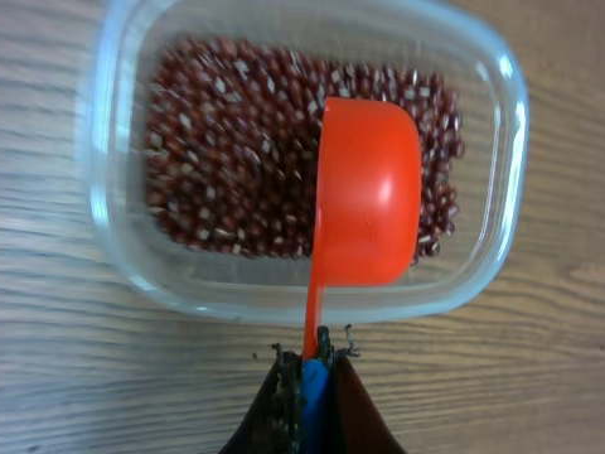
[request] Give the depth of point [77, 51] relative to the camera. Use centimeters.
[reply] 17.5 cm
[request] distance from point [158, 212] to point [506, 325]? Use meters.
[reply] 0.231 m
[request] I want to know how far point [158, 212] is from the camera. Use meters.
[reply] 0.166 m
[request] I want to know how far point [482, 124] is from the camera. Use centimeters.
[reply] 24.3 cm
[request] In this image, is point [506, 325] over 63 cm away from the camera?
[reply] no
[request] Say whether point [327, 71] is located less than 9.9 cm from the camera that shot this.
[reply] no
